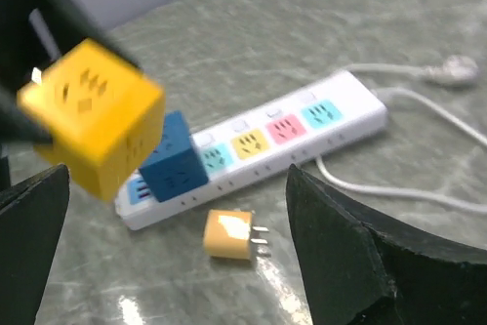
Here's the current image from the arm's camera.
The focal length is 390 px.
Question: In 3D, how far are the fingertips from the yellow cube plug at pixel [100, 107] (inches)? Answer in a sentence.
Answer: It's 2.8 inches.

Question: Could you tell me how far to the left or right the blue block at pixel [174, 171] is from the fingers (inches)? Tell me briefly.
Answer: About 0.4 inches to the left.

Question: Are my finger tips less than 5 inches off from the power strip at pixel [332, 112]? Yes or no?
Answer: No

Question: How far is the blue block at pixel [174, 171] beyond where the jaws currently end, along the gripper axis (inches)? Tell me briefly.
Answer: Around 4.9 inches to go.

